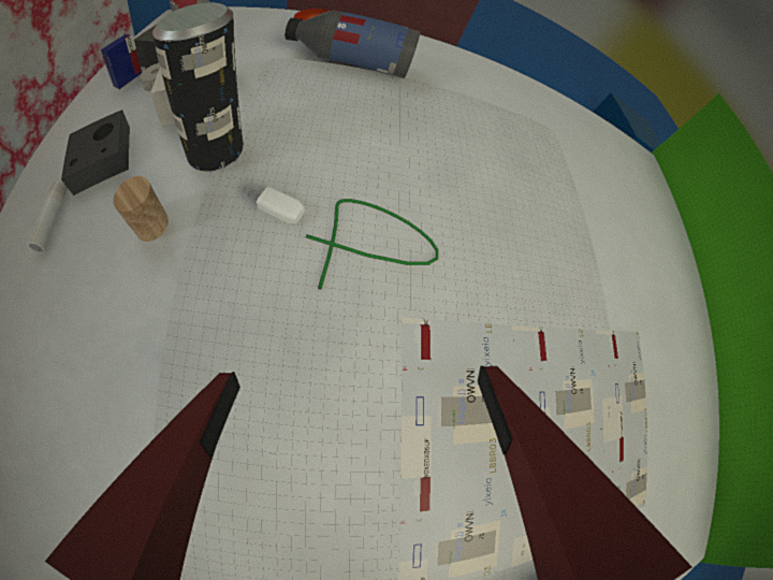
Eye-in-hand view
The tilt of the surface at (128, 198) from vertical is 90°.
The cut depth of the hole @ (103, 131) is 1 centimetre.
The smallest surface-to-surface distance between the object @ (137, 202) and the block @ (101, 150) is 6 centimetres.
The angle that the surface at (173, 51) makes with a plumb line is 0°.
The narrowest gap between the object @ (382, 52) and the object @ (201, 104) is 14 centimetres.
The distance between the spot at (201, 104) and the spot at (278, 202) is 9 centimetres.
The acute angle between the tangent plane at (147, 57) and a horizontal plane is 90°.
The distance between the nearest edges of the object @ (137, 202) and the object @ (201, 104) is 4 centimetres.
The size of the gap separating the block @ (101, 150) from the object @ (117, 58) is 9 centimetres.
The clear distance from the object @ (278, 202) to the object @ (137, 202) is 7 centimetres.
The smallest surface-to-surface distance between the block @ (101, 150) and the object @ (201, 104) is 6 centimetres.
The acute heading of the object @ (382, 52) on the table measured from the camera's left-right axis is 8°.
